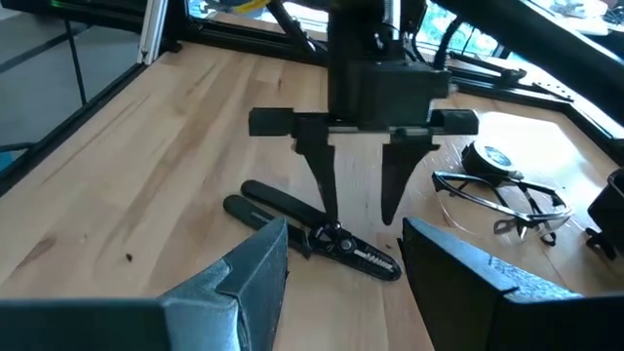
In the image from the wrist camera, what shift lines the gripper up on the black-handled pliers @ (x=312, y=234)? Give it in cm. left 1.6, down 8.5
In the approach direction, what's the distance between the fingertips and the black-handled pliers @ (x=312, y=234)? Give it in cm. 13.8
